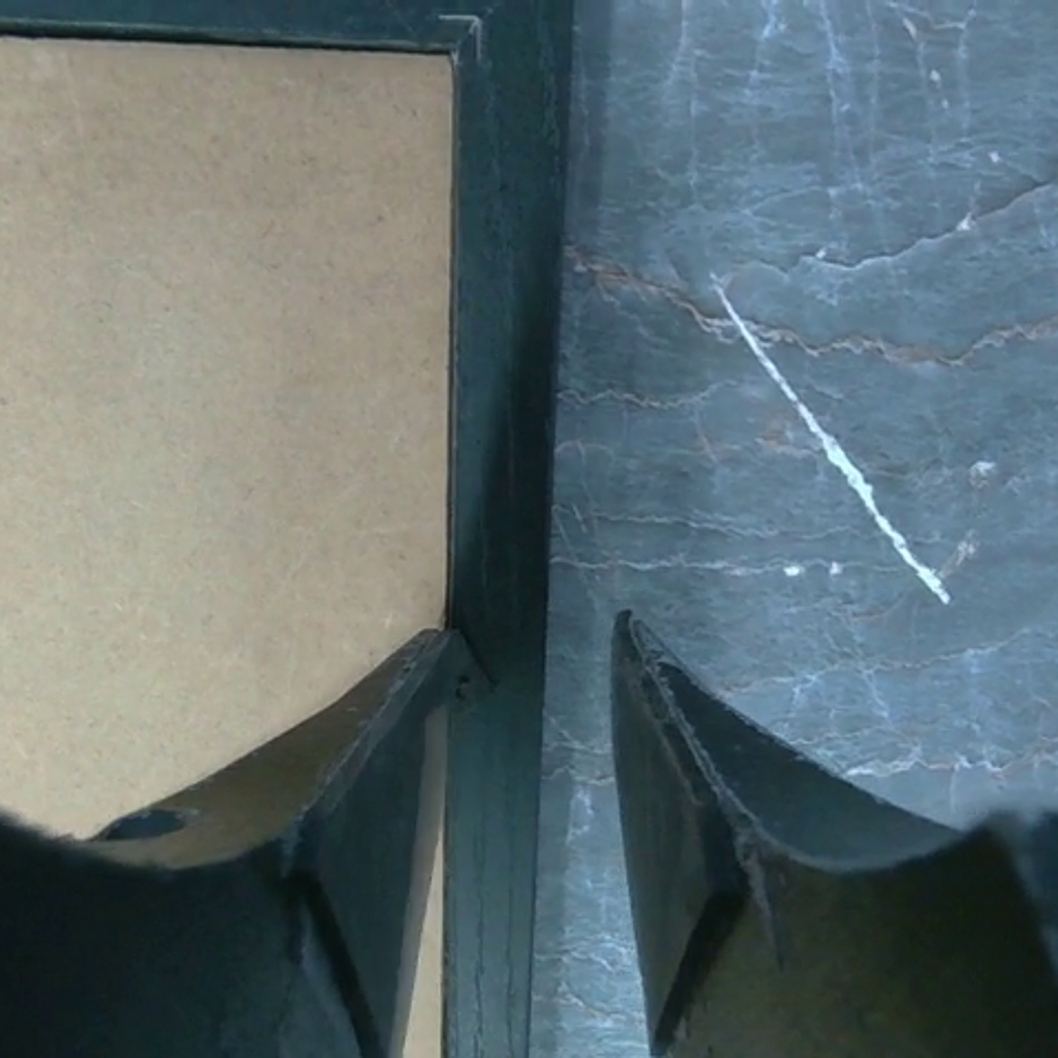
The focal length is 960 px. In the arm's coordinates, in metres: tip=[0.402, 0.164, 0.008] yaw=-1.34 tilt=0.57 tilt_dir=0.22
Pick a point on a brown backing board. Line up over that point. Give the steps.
Brown backing board: pixel (21, 282)
Where the gripper would land: (518, 614)
Error right in the picture ≈ -0.075 m
Error up in the picture ≈ 0.055 m
Picture right, in the arm's axes = (cos(yaw), sin(yaw)) = (cos(-1.34), sin(-1.34)) = (0.229, -0.973)
Picture up, in the arm's axes = (-sin(yaw), cos(yaw)) = (0.973, 0.229)
Move = error right * picture right + error up * picture up = -0.075 * (0.229, -0.973) + 0.055 * (0.973, 0.229) = (0.036, 0.086) m
Goal = tip + move = (0.402, 0.164) + (0.036, 0.086) = (0.438, 0.250) m
Distance to move = sqrt(0.036^2 + 0.086^2) = 0.093 m
Already lined up (within 0.02 m)? 0.093 >= 0.02, so no
